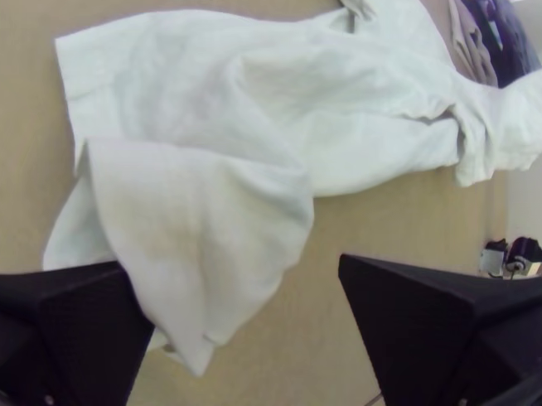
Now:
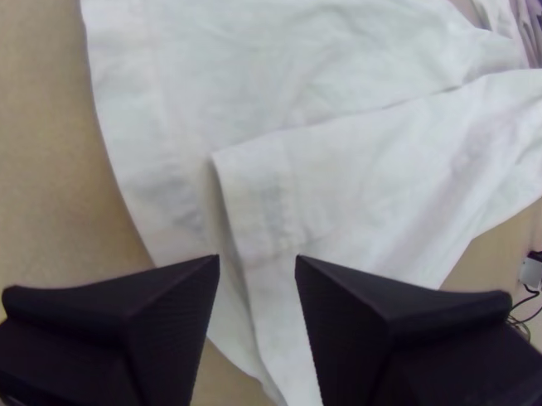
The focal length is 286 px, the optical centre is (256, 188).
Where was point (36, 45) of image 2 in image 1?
[45, 194]
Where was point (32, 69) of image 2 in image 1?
[49, 213]
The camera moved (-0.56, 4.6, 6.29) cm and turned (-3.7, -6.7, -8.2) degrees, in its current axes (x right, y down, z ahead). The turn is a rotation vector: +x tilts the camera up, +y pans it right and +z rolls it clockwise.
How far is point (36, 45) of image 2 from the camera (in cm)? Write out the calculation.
In image 1: (45, 194)
Lens distortion: too large to triangulate
Estimated depth ≈ 9.5 cm
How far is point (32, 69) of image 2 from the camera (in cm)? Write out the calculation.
In image 1: (49, 213)
Lens distortion: too large to triangulate
Estimated depth ≈ 9.7 cm
